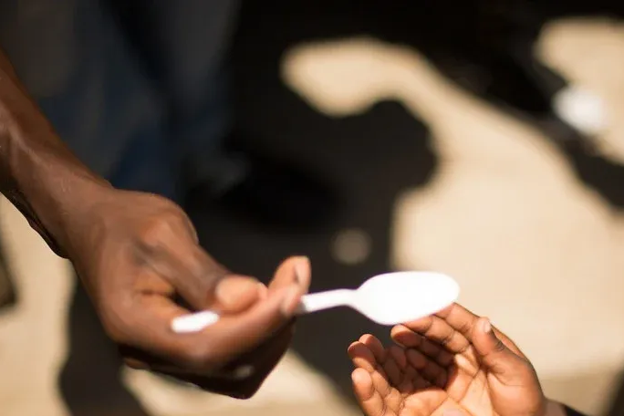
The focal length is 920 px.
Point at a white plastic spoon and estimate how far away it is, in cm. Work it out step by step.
Pixel: (364, 299)
Opposite edges: (171, 327), (456, 287)
Apparent size = sqrt((456 - 171)**2 + (327 - 287)**2) = 288 px
Real size ~ 14.5 cm
Depth = focal length * real size / apparent size = 920 * 14.5 / 288 = 46.3 cm
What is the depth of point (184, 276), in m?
0.397
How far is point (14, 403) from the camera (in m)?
0.664
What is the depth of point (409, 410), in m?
0.471
